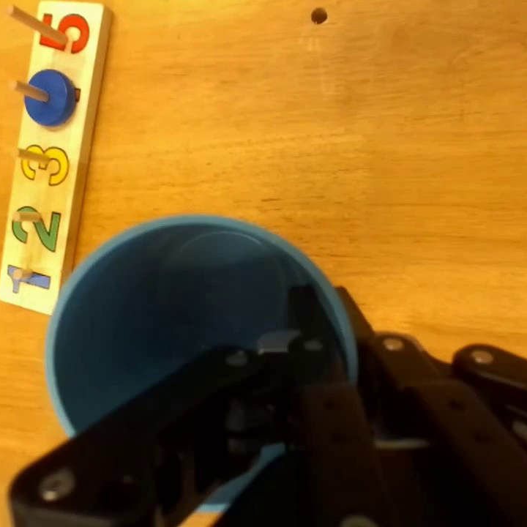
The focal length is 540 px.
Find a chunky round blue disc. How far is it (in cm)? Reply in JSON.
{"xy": [51, 112], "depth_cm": 36.8}
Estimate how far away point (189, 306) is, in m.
0.219
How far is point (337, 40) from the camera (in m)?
0.315
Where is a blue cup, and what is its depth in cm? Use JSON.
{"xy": [175, 291], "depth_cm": 21.7}
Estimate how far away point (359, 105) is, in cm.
31.1
